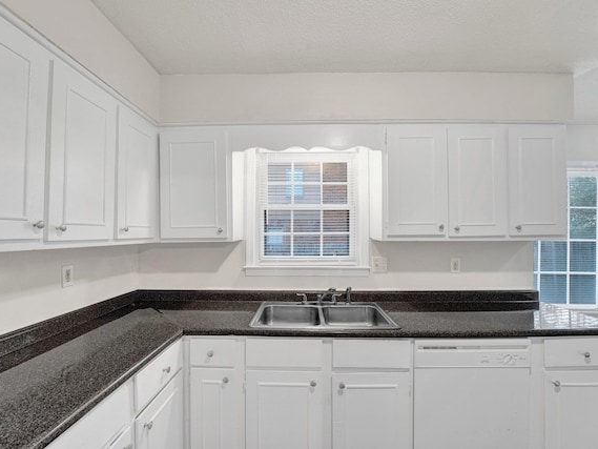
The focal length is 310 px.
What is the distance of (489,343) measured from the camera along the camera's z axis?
5.56 feet

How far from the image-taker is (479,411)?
168cm

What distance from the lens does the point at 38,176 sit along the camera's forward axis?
1.13 m

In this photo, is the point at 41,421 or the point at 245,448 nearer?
the point at 41,421

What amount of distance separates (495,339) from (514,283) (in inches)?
31.1

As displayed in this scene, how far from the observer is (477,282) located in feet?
7.46

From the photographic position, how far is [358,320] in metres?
2.20

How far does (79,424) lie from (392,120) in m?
2.15

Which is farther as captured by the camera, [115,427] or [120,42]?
[120,42]

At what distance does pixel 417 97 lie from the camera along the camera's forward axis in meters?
2.09

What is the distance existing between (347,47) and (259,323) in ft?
5.79

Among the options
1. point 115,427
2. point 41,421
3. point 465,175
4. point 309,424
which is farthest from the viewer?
point 465,175

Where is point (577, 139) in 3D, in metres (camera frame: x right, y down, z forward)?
(2.73, -0.84, 3.05)

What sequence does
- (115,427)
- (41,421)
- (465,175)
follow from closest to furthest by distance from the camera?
(41,421), (115,427), (465,175)

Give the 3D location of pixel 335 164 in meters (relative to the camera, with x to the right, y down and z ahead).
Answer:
(0.29, -0.47, 2.44)

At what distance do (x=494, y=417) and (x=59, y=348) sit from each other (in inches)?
87.0

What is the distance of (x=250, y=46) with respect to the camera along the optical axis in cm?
184

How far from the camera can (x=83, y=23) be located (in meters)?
1.43

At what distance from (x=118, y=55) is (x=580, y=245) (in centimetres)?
421

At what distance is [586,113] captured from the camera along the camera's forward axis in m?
2.79

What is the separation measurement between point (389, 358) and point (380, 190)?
1037 millimetres

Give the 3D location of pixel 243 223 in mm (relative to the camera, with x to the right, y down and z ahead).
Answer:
(-426, -8, 2368)
